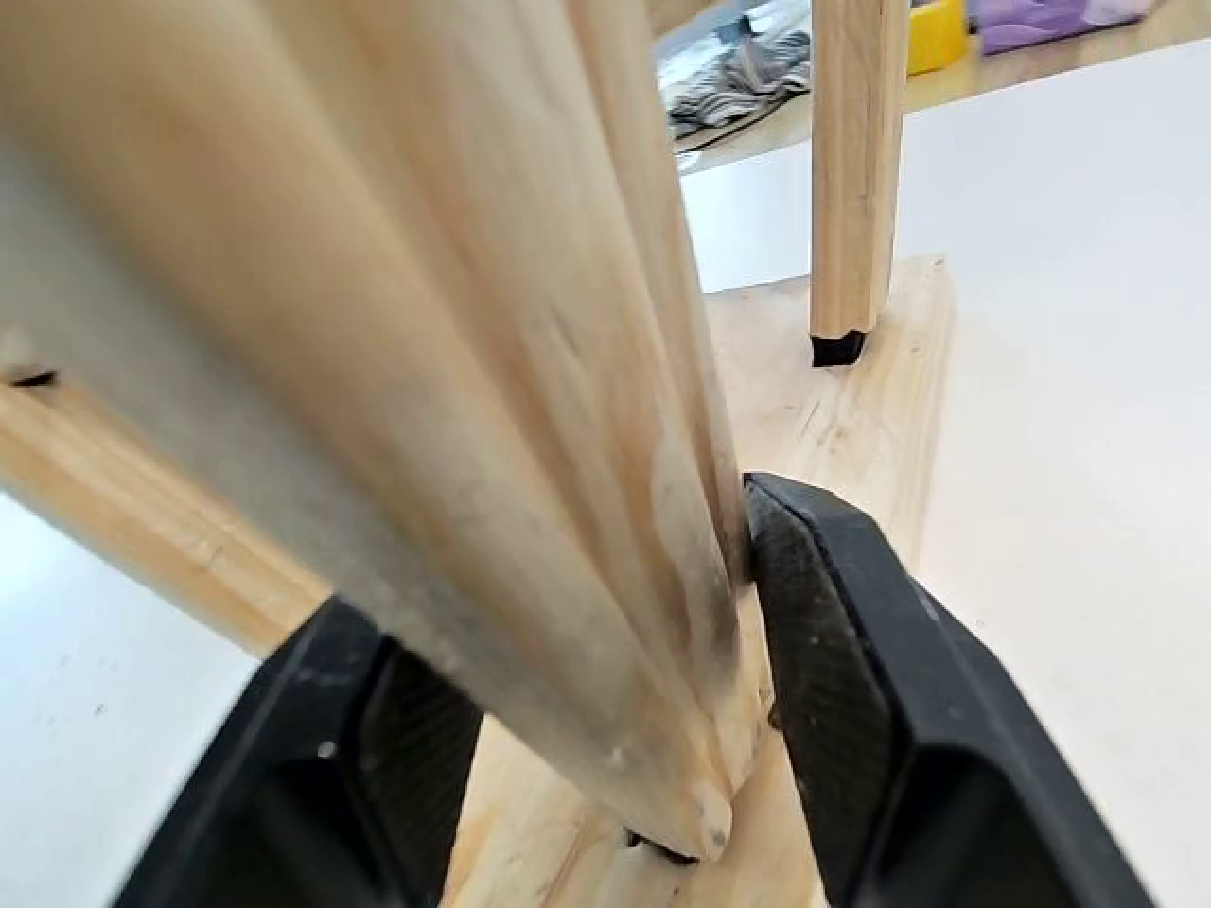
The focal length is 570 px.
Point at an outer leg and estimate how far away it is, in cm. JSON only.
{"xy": [859, 48], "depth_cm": 15.2}
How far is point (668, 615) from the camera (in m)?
0.071
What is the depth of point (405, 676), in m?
0.062
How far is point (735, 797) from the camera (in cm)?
10.6
